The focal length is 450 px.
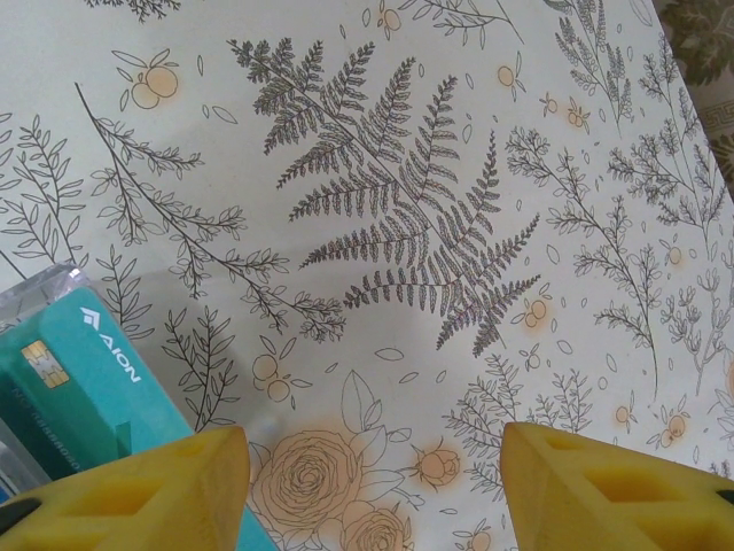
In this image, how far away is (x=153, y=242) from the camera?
5.94 inches

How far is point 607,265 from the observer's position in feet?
0.727

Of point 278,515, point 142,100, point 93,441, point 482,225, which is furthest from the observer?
point 482,225

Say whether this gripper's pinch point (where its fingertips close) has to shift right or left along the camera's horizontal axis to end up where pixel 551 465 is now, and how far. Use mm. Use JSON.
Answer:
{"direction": "right", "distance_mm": 28}

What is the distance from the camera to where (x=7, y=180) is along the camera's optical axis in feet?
0.447

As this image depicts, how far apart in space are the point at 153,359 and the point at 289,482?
69 mm

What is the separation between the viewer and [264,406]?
166mm

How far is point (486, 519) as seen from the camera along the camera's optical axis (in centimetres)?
20.3

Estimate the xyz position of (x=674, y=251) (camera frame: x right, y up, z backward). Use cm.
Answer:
(16.3, 1.2, -23.8)

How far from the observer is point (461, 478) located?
197 millimetres

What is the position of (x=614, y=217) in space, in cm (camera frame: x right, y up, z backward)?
(12.2, 2.9, -22.2)

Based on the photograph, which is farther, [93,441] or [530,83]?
[530,83]

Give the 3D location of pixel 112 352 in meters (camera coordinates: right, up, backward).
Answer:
(-0.053, -0.016, -0.092)

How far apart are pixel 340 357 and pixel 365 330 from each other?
15mm

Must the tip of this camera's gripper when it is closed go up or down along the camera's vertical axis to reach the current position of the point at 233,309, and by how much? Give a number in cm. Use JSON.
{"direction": "up", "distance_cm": 2.3}

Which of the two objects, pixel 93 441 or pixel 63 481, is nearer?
pixel 63 481

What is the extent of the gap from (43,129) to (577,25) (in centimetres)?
22.4

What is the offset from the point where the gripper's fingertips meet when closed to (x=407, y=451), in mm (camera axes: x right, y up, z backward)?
(14, -38, -94)

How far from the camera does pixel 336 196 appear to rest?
0.566 feet

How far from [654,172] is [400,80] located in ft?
0.481

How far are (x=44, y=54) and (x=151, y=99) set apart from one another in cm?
3.2

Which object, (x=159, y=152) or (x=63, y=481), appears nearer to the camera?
(x=63, y=481)

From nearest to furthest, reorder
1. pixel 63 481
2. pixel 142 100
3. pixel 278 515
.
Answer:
1. pixel 63 481
2. pixel 142 100
3. pixel 278 515

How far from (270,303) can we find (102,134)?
0.256 ft

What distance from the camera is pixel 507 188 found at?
0.654ft

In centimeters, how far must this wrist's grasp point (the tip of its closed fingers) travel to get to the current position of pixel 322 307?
8.5

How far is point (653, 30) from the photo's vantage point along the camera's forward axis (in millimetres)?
226
